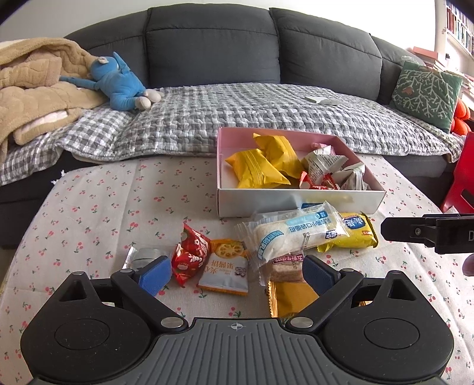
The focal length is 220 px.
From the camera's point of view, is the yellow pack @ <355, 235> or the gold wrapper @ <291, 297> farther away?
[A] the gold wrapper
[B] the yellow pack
B
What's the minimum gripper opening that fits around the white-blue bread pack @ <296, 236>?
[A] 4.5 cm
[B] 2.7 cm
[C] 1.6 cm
A
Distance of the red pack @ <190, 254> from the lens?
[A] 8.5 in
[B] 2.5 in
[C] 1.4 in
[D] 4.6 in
A
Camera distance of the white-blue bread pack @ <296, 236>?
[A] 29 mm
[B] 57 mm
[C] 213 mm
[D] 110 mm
C
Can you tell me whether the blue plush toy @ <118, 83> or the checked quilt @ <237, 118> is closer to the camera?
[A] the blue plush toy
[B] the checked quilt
B
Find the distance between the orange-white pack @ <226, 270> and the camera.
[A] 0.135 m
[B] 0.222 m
B
